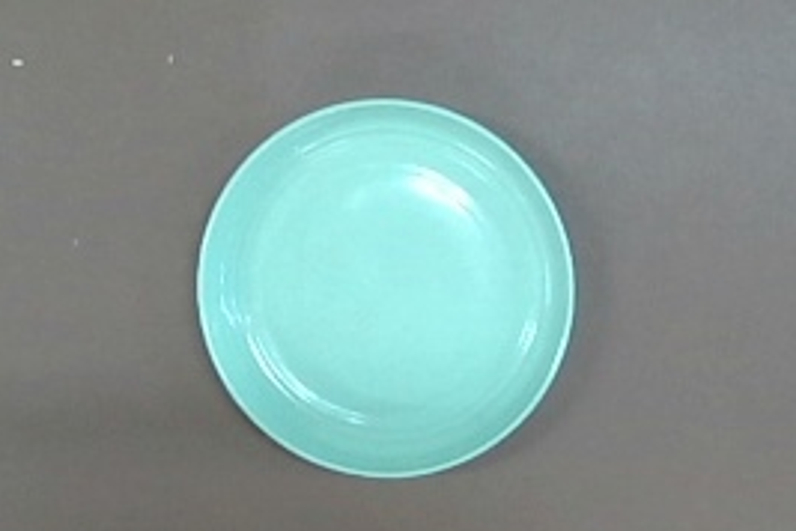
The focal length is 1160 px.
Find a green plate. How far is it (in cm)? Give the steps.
Pixel: (386, 275)
Edge pixels: (198, 289), (573, 289)
Apparent span = 573 - 198 = 375 px
Real span: about 19.8 cm
Depth = focal length * real span / apparent span = 1160 * 19.8 / 375 = 61.2 cm
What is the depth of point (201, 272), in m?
0.604
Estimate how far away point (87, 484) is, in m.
0.653
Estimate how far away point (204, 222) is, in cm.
62.5
